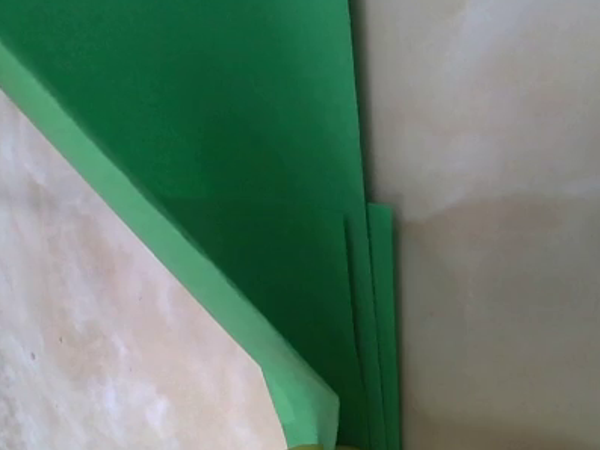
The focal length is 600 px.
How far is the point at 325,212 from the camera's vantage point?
0.079m

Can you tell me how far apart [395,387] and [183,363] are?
0.203 feet

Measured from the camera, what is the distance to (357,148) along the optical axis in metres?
0.075

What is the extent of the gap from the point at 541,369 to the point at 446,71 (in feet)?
0.113

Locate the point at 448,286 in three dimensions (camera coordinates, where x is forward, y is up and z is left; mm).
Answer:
(71, -7, -18)

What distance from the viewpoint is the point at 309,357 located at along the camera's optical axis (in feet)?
0.274

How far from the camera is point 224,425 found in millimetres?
119

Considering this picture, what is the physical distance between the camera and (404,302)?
0.251 ft

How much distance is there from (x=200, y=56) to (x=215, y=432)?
7.8cm

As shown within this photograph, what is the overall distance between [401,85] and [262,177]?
0.023 m

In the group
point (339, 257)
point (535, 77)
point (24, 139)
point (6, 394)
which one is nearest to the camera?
point (535, 77)

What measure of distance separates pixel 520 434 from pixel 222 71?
59 millimetres

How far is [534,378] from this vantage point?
6.4cm

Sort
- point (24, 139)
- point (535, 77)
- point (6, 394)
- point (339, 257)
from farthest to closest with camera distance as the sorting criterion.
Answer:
point (6, 394) > point (24, 139) > point (339, 257) > point (535, 77)

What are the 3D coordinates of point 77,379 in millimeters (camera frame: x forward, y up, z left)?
(183, -48, 68)

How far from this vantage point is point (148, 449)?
15.1cm

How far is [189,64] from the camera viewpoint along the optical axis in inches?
3.17

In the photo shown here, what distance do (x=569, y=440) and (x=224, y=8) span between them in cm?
6.7

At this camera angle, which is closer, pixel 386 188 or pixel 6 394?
pixel 386 188

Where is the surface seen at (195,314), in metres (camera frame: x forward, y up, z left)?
(0.119, -0.018, 0.021)

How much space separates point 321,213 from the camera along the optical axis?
7.9 cm

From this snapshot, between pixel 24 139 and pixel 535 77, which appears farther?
pixel 24 139

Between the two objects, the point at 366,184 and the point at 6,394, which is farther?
the point at 6,394
